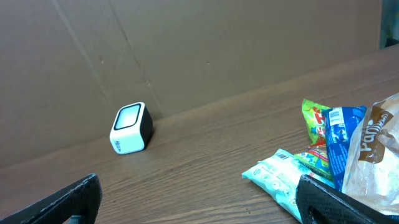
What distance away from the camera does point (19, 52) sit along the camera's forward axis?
0.586 metres

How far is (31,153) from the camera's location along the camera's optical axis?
2.435ft

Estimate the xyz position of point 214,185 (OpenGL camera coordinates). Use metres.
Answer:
(0.027, -0.123, -0.336)

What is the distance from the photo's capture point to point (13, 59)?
0.595 m

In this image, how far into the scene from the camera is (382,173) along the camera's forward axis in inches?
6.23

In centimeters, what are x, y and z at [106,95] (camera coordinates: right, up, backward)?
(-28.9, 5.0, -64.2)

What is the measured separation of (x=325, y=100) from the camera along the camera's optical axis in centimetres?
43.2

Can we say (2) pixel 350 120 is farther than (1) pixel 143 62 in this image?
No

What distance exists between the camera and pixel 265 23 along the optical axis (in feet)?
1.772

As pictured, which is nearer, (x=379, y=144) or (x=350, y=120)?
(x=379, y=144)

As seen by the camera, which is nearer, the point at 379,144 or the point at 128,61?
the point at 379,144

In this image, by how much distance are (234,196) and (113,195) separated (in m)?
0.247

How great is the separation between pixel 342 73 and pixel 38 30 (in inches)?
32.56

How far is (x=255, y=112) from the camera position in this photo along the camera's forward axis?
1.605ft

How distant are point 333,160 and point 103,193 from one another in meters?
0.413

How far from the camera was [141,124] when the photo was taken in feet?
1.700

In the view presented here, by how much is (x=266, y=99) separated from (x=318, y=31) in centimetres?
23.9
